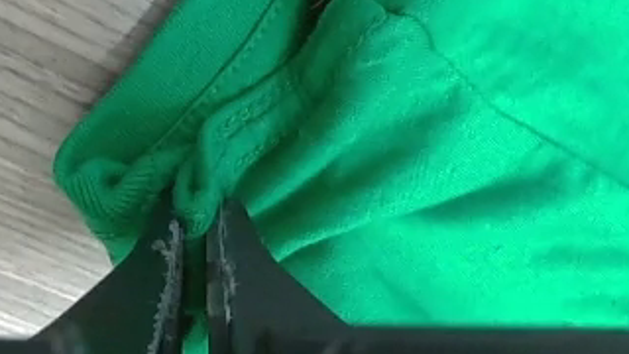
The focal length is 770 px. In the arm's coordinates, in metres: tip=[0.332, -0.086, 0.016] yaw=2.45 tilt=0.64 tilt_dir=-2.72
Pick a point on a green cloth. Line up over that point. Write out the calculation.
Green cloth: at (567, 113)
Where the gripper would land: (199, 210)
Offset right in the image ≈ 0.081 m
Offset up in the image ≈ 0.014 m
Image right, in the arm's axes = (cos(yaw), sin(yaw)) = (cos(2.45), sin(2.45)) = (-0.770, 0.638)
Image up, in the arm's axes = (-sin(yaw), cos(yaw)) = (-0.638, -0.770)
Move = offset right × image right + offset up × image up = 0.081 × (-0.770, 0.638) + 0.014 × (-0.638, -0.770) = (-0.071, 0.041) m
Goal = tip + move = (0.332, -0.086) + (-0.071, 0.041) = (0.261, -0.045) m
Distance to move = √((-0.071)² + 0.041²) = 0.082 m
Lined up before moving (within 0.02 m)? 0.082 ≥ 0.02, so no
